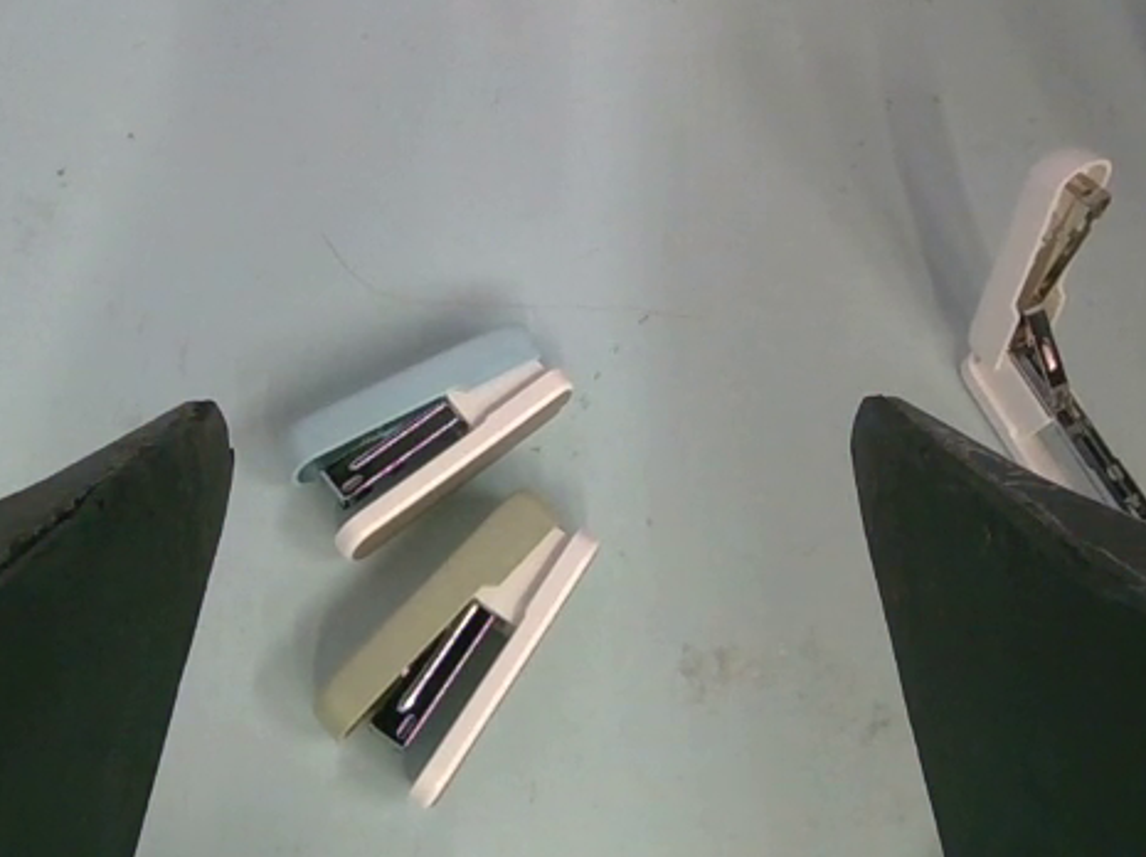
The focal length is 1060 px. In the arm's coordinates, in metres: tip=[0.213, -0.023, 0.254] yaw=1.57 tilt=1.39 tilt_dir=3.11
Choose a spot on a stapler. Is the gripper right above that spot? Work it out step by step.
Stapler: at (467, 629)
Spot straight below the gripper: (431, 676)
Gap right in the picture ≈ 0.011 m
Gap up in the picture ≈ 0.015 m
Picture right, in the arm's axes = (cos(yaw), sin(yaw)) = (cos(1.57), sin(1.57)) = (0.001, 1.000)
Picture up, in the arm's axes = (-sin(yaw), cos(yaw)) = (-1.000, 0.001)
Move = gap right × picture right + gap up × picture up = 0.011 × (0.001, 1.000) + 0.015 × (-1.000, 0.001) = (-0.015, 0.011) m
Goal = tip + move = (0.213, -0.023) + (-0.015, 0.011) = (0.198, -0.012) m
Length of the move = √((-0.015)² + 0.011²) = 0.019 m
Lined up (within 0.02 m)? 0.019 < 0.02, so yes
